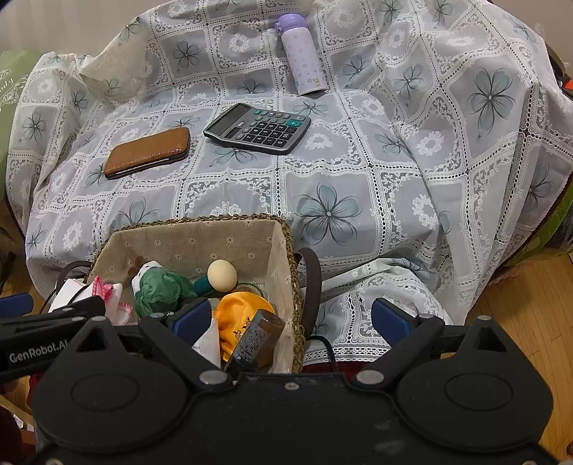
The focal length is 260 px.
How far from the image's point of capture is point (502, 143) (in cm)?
19.4

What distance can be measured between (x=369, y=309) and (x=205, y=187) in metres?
0.239

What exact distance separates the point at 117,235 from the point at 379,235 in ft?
1.042

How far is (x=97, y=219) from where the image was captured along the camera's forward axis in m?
0.298

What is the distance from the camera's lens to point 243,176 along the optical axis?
12.69 inches

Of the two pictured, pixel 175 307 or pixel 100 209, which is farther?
pixel 100 209

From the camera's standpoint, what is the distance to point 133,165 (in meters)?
0.351

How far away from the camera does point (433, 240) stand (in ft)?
0.973

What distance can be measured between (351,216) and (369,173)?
66 millimetres

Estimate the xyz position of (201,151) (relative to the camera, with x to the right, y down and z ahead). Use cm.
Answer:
(-14.1, -12.8, 38.0)

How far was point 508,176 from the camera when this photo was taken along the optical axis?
0.197 m

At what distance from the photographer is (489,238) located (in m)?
0.230

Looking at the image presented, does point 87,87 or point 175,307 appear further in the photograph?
point 87,87

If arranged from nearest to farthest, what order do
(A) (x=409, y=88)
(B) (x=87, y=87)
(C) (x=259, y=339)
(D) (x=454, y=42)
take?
(C) (x=259, y=339)
(D) (x=454, y=42)
(A) (x=409, y=88)
(B) (x=87, y=87)

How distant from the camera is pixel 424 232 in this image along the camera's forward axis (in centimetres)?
29.0

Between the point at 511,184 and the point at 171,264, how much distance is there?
0.419m

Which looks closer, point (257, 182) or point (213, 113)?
point (257, 182)

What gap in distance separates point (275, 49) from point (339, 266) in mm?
483

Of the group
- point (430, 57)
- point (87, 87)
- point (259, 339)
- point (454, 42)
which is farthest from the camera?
point (87, 87)

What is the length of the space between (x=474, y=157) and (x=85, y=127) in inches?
31.12

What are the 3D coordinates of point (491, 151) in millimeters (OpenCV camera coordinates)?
(205, -87, 212)

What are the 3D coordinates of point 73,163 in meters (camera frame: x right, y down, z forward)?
(-0.432, -0.143, 0.381)

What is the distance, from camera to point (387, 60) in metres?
0.393
